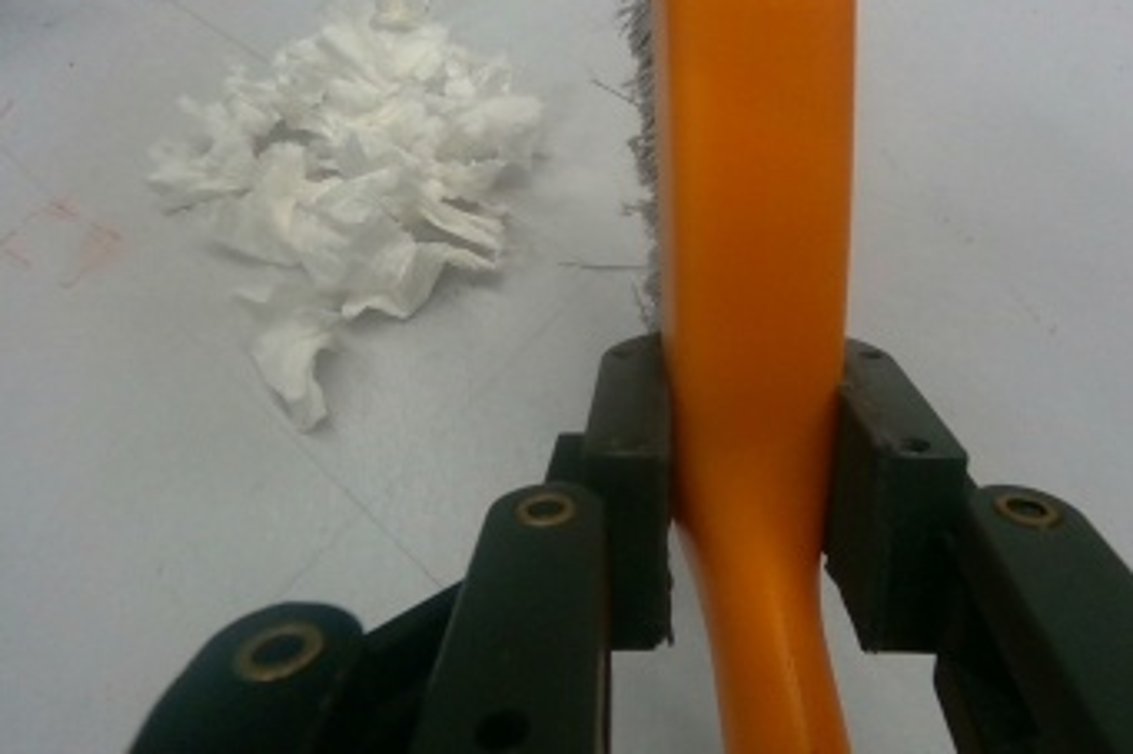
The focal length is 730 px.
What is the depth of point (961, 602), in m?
0.074
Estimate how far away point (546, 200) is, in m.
0.233
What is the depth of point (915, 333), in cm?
19.4
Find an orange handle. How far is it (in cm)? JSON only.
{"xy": [752, 14], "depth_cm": 7.9}
